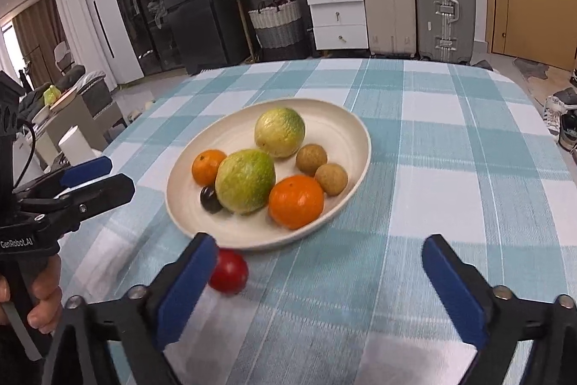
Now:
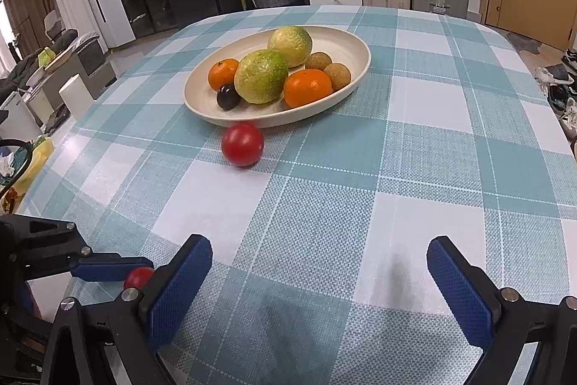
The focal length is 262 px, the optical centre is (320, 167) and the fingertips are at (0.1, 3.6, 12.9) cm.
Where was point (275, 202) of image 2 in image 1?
[263, 335]
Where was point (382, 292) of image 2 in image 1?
out of view
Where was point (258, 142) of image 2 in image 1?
[241, 272]
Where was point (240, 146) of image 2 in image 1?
[222, 276]
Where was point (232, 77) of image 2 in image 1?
[214, 180]
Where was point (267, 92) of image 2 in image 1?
[251, 203]
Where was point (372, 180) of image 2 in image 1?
[365, 317]
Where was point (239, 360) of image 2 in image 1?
out of view
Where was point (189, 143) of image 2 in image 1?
[175, 249]
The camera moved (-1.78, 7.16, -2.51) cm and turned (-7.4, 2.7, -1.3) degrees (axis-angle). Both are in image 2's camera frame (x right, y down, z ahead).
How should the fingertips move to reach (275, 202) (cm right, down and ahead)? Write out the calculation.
Same point in image 1: (263, 335)
Lens distortion: too large to triangulate
Depth by eye ≈ 18.7 cm
Right of the camera = (x - centre x) * depth / focal length = (275 - 320) * 18.7 / 262 = -3.2 cm
Down from the camera = (y - centre y) * depth / focal length = (202 - 167) * 18.7 / 262 = 2.5 cm
Offset = (right, down, depth) - fingertips = (-3.2, 2.5, 18.7) - (0.1, 3.6, 12.9) = (-3.3, -1.1, 5.8) cm
Would closing now pinch that exact spot? no
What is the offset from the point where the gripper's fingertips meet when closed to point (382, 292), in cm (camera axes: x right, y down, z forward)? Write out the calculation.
Same point in image 1: out of view, so can't triangulate
Depth by eye ≈ 13.9 cm
Right of the camera ≈ 3.7 cm
Down from the camera ≈ 7.4 cm
Offset = (right, down, depth) - fingertips = (3.7, 7.4, 13.9) - (0.1, 3.6, 12.9) = (3.6, 3.8, 1.0) cm
Would closing now pinch that exact spot? no
